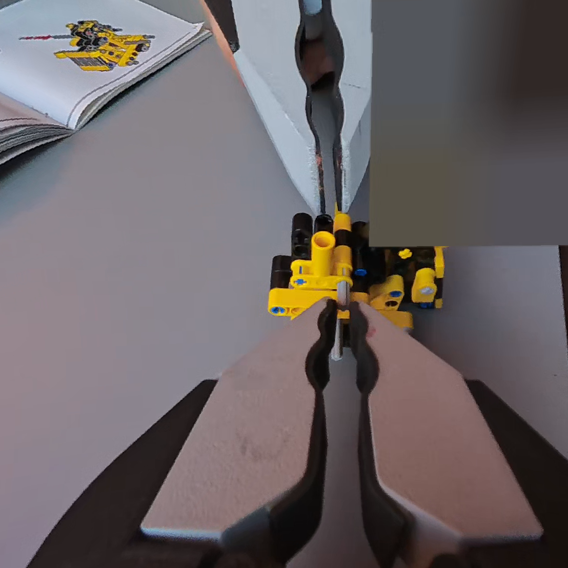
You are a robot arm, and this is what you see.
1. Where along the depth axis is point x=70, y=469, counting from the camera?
6.1 in
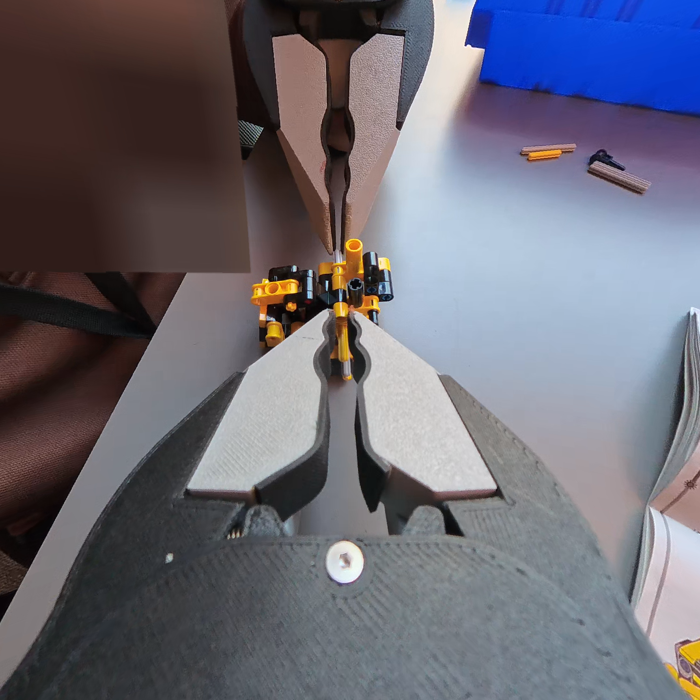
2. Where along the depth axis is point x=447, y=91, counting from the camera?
11.3 in
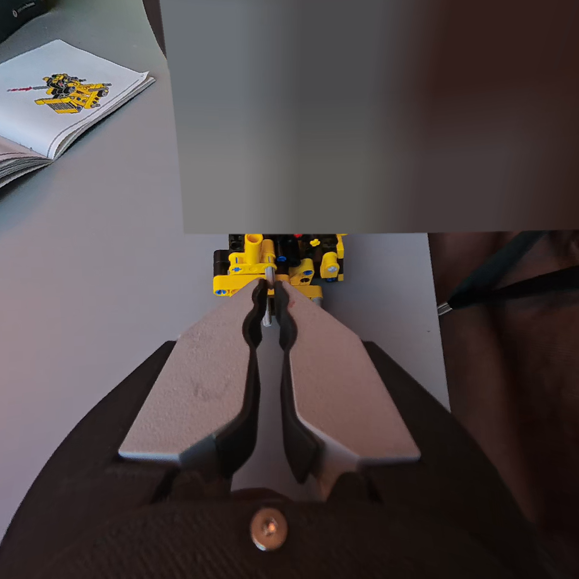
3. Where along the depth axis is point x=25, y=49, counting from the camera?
10.9 in
